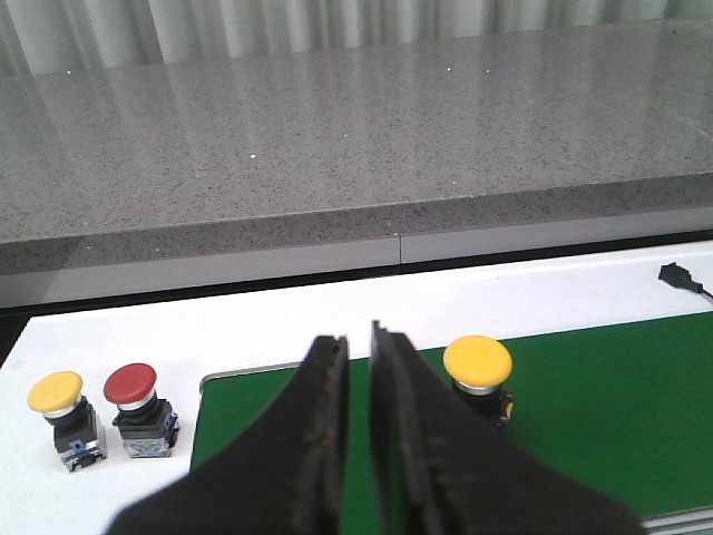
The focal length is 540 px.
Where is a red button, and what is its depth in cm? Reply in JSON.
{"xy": [132, 381], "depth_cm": 41.9}
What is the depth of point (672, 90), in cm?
77.8
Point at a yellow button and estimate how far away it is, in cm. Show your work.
Location: (476, 361)
Edge pixels: (443, 361), (511, 361)
Size in the image = 511 - 443 = 68 px
Physical size: about 4.0 cm
Depth = focal length * physical size / size in the image = 540 * 4.0 / 68 = 31.8 cm
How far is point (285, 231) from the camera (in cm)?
57.7
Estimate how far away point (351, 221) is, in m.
0.575
